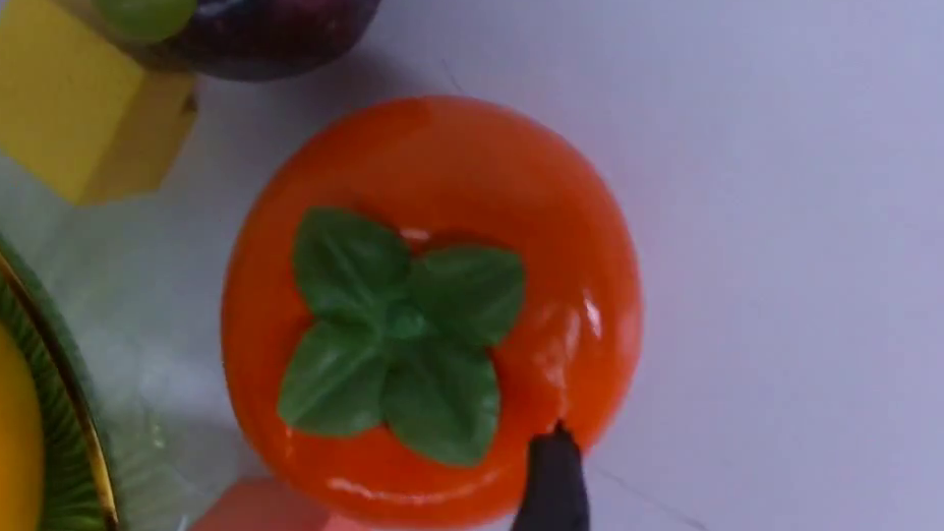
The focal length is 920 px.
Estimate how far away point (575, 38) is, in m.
0.212
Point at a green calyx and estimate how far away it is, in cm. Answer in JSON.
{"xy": [391, 365], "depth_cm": 17.2}
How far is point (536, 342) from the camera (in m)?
0.170
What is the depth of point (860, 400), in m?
0.211
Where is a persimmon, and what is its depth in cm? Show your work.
Pixel: (440, 164)
Edges: (431, 98), (431, 529)
Span in the image = 529 − 98 = 431 px
Real span ≈ 8.4 cm
Depth = focal length × real span ÷ span in the image = 920 × 8.4 ÷ 431 = 17.9 cm
